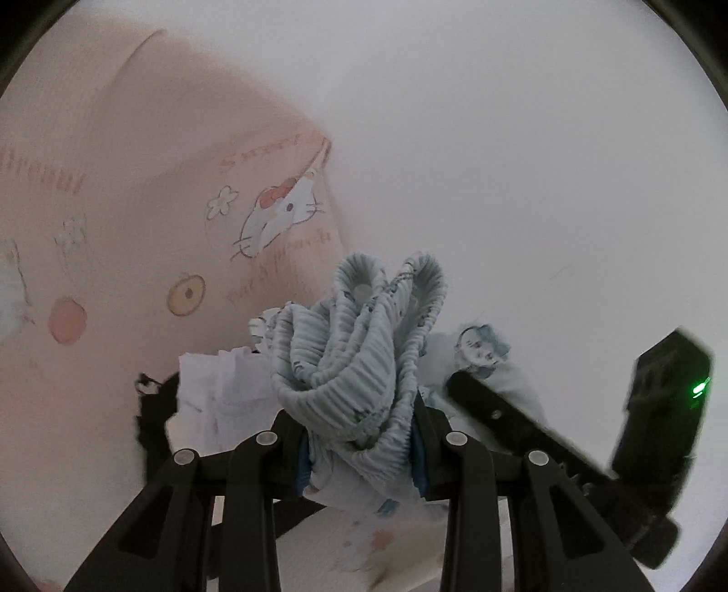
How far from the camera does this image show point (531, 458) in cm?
6.3

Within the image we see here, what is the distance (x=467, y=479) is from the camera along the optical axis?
59mm

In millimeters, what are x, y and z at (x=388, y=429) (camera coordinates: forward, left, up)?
(84, -9, -40)

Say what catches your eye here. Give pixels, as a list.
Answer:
- light blue pants (355, 364)

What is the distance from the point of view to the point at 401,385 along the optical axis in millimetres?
92

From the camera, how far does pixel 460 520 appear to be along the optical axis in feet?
0.155

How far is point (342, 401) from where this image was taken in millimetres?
76

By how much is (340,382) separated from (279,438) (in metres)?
0.029

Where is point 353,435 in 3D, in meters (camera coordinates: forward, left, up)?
(0.081, 0.002, -0.040)

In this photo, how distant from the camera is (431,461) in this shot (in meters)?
0.072

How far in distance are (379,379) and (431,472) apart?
0.106 feet

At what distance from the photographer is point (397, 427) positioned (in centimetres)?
8.5

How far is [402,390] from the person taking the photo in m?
0.091

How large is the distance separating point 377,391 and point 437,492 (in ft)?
0.119

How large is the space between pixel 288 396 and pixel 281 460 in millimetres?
21
